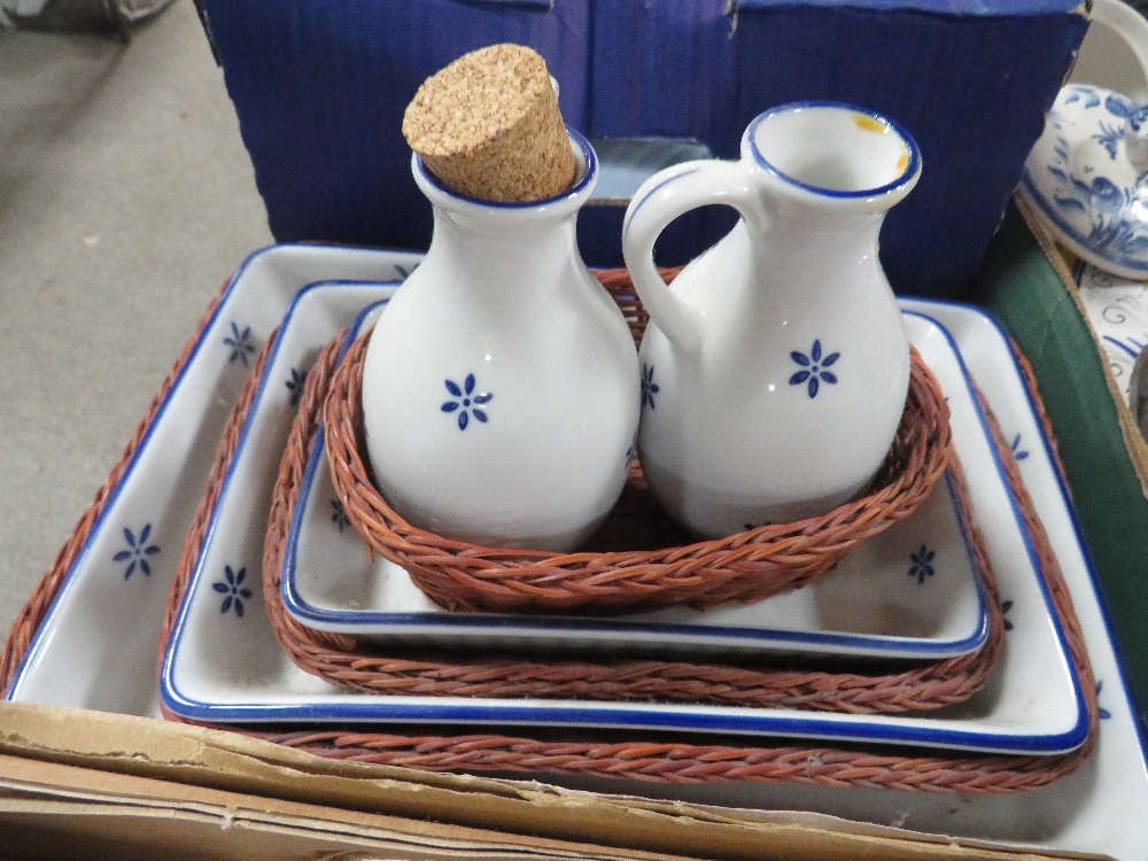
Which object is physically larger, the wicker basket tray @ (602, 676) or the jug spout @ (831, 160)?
wicker basket tray

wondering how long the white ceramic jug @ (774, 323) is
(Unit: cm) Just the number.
13.8

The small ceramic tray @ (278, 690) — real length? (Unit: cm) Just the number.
31.2

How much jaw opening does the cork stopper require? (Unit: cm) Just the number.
4.3

